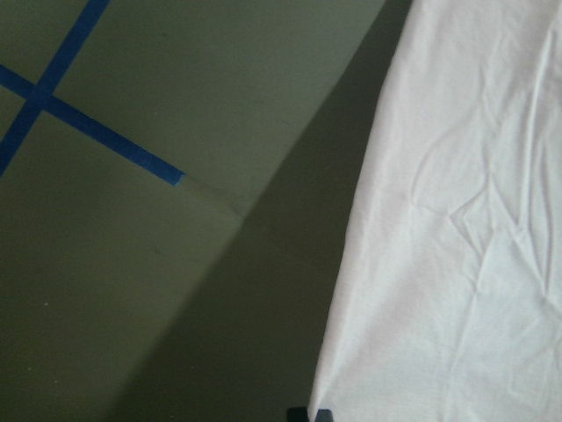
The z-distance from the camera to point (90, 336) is 9.8 inches.
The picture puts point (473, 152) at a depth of 10.4 inches.
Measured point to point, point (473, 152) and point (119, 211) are 8.9 inches apart.
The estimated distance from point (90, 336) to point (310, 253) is 5.7 inches.
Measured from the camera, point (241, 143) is 10.0 inches away.
